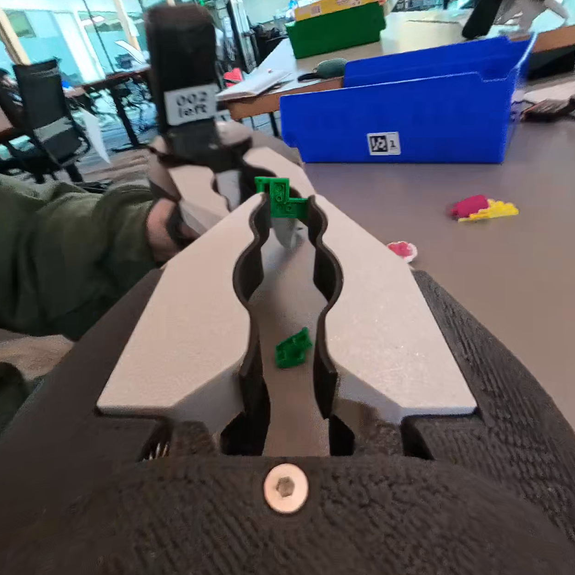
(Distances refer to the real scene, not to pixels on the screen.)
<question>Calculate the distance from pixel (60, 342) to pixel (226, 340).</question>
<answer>~21.1in.</answer>
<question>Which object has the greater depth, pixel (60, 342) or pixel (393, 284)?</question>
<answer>Pixel (60, 342).</answer>
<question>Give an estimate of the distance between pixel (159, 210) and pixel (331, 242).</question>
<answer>~8.9in.</answer>
